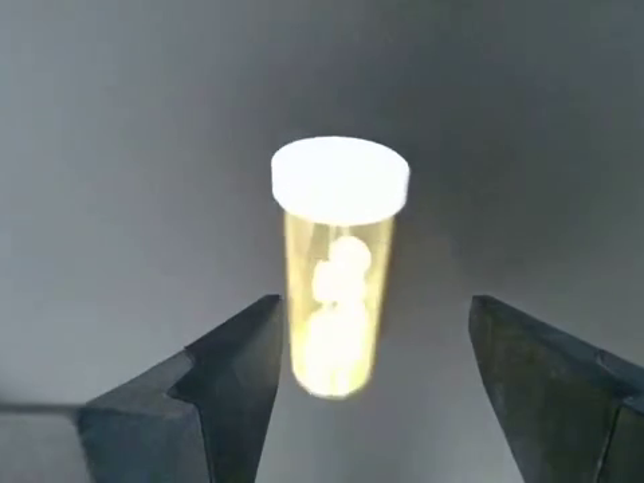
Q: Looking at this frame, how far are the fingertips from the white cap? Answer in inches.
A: 1.6 inches.
